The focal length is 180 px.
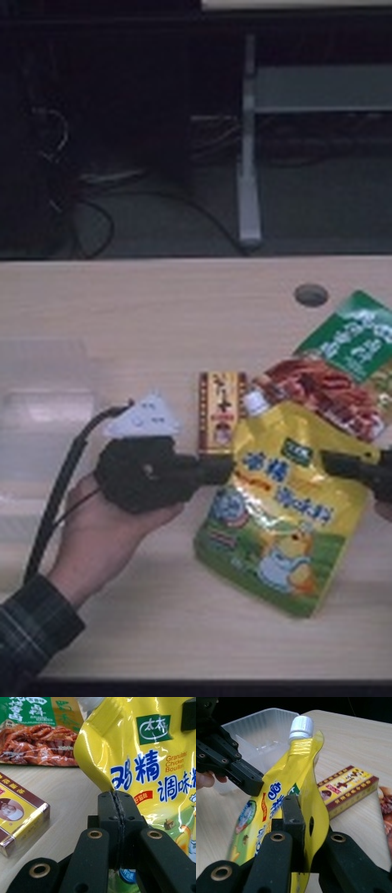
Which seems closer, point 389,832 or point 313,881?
point 313,881

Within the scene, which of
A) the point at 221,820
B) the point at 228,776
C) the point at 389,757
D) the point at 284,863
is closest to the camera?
the point at 284,863

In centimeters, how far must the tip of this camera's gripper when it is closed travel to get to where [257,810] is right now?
7.5

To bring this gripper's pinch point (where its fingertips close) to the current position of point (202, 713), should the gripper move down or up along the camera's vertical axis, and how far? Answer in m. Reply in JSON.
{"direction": "up", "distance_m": 0.102}

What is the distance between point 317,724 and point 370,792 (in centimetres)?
35.5

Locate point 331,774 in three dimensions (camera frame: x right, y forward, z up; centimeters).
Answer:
(7.2, 35.5, 4.1)

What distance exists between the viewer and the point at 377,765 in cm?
35.3

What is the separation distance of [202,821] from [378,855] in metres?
0.28

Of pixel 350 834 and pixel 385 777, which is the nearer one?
pixel 350 834

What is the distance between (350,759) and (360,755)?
26mm

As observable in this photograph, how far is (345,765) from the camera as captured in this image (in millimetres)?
369

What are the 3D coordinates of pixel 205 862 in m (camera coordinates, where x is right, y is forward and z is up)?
(-0.125, 0.240, -0.095)

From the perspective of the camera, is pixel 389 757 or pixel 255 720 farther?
pixel 255 720

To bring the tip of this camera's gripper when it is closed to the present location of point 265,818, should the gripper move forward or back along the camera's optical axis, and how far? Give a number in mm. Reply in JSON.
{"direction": "forward", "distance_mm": 51}

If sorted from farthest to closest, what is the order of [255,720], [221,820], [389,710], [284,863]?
[389,710]
[255,720]
[221,820]
[284,863]

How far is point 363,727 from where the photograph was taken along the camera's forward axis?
496 mm

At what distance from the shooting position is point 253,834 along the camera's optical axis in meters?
0.16

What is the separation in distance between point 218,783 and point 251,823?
19.2 cm

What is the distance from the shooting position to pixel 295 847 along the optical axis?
76 mm

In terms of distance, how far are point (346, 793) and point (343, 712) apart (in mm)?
1358

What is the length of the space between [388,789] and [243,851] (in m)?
0.24

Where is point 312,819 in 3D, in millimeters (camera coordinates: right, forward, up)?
(8, 78, -10)

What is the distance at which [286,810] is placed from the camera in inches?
3.49

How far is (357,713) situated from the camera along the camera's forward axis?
1391mm

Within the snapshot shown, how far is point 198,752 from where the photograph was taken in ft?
0.59

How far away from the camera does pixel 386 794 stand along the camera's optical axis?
11.03 inches

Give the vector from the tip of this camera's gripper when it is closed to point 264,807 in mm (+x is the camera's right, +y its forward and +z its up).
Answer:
(-29, 60, -6)
